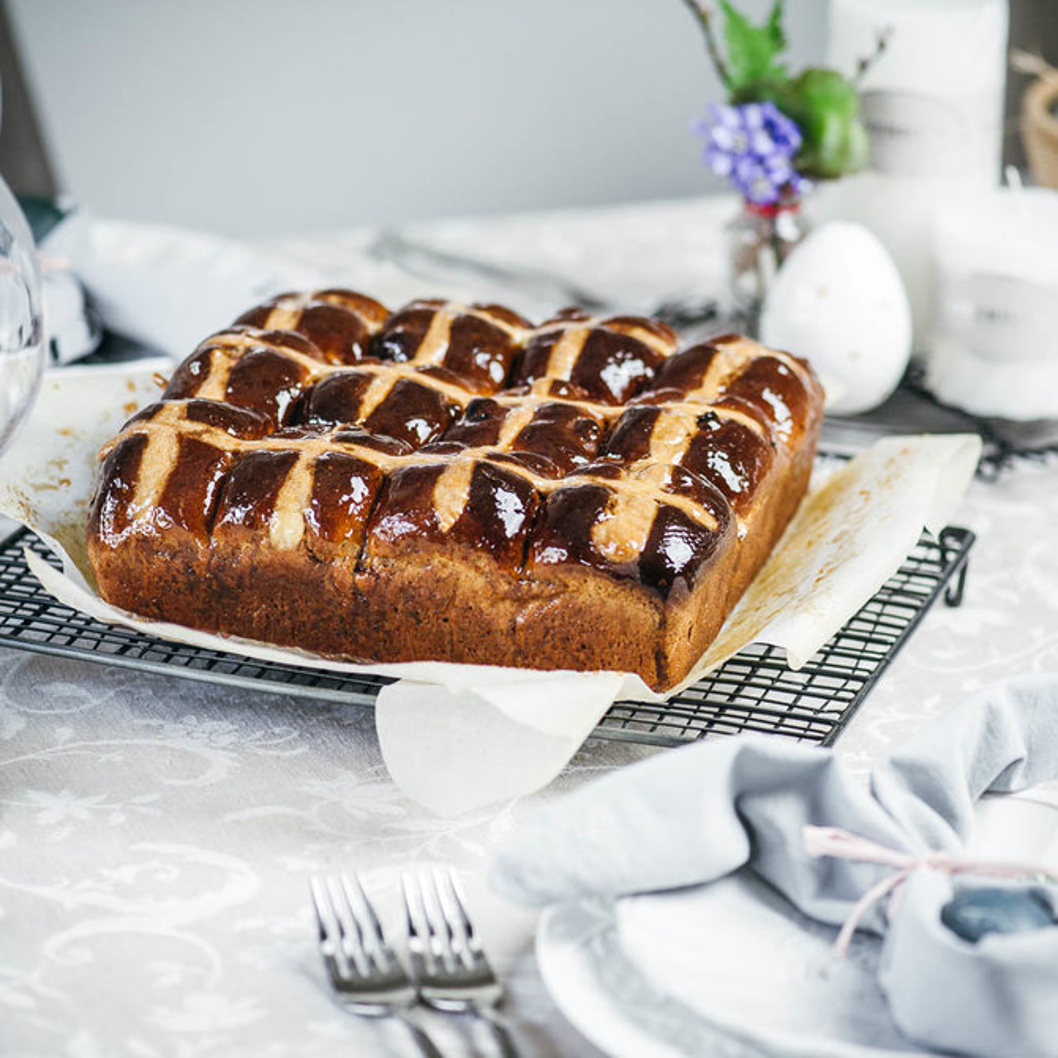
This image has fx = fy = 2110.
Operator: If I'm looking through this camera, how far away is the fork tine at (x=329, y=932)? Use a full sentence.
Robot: From the viewpoint of this photo, the fork tine at (x=329, y=932) is 63.7 cm away.
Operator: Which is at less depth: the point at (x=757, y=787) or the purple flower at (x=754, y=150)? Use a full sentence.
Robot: The point at (x=757, y=787) and the purple flower at (x=754, y=150) differ in depth, and the closer of them is the point at (x=757, y=787).
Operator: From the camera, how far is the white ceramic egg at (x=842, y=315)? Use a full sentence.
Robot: Along the camera's viewing axis, the white ceramic egg at (x=842, y=315) is 93.0 cm out.
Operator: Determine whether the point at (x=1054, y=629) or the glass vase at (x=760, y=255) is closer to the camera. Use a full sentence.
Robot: Looking at the point at (x=1054, y=629) and the glass vase at (x=760, y=255), the camera sits closer to the point at (x=1054, y=629).
